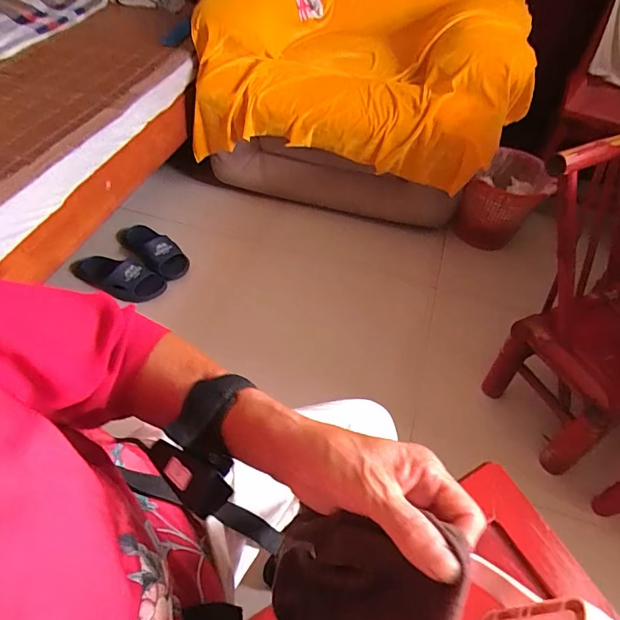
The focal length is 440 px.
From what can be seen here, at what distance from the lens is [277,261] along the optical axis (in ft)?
5.267

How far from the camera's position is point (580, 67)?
1638 millimetres

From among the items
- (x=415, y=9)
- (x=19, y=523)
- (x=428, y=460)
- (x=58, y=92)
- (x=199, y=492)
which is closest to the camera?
(x=19, y=523)

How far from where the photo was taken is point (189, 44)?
1578 millimetres

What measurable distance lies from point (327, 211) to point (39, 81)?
100.8cm

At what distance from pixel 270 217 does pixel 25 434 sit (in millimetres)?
1497

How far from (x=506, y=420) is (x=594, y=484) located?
0.237m

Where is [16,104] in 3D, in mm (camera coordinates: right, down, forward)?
(-822, -575, 1236)

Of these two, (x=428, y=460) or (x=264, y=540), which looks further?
(x=264, y=540)

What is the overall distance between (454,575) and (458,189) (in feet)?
4.535

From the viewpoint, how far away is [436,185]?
4.849ft

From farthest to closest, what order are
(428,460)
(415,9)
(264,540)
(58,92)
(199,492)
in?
(415,9)
(58,92)
(264,540)
(199,492)
(428,460)

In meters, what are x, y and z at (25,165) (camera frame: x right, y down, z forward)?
(-0.662, -0.338, 1.028)

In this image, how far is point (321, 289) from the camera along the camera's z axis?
5.116ft

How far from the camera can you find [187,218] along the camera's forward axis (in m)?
1.681

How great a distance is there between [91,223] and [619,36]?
6.082 ft

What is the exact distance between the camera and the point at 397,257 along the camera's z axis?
160.2cm

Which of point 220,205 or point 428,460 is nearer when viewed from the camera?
point 428,460

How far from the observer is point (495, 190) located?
4.651ft

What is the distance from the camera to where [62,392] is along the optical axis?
0.297 meters

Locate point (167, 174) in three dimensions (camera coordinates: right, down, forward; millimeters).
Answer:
(-569, -540, 1756)

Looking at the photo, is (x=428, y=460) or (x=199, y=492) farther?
(x=199, y=492)

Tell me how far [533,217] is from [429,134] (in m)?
0.532
